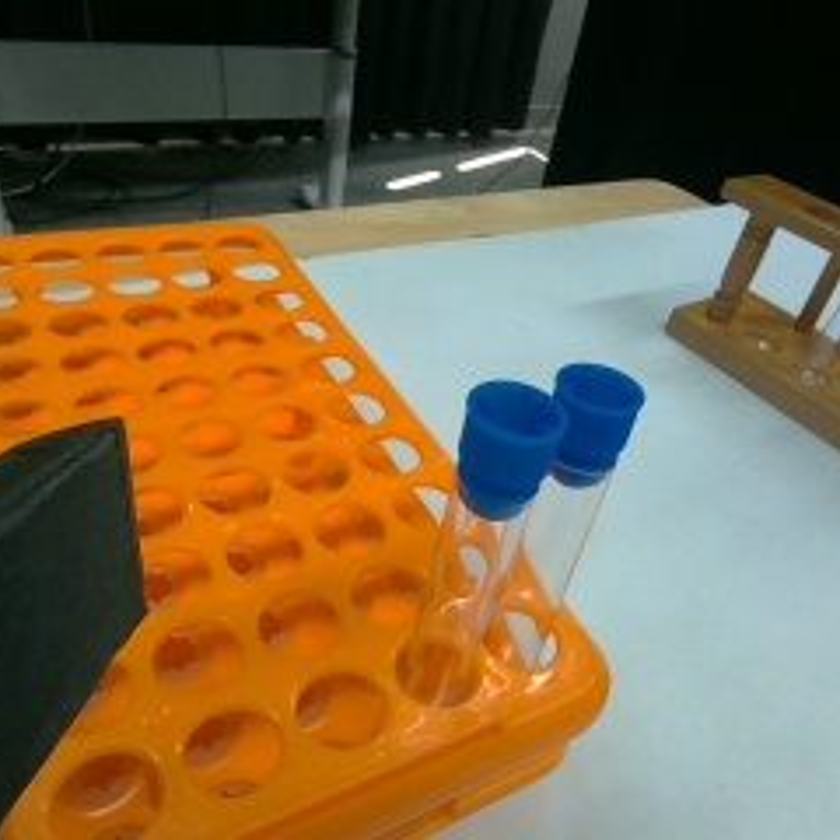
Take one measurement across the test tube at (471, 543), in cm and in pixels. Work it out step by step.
True size ≈ 1.5 cm
Edge pixels: (441, 533), (517, 558)
Size in the image = √((517 - 441)² + (558 - 533)²) = 80 px
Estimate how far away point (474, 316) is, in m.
0.389
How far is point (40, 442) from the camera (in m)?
0.077
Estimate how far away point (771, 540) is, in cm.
29.0
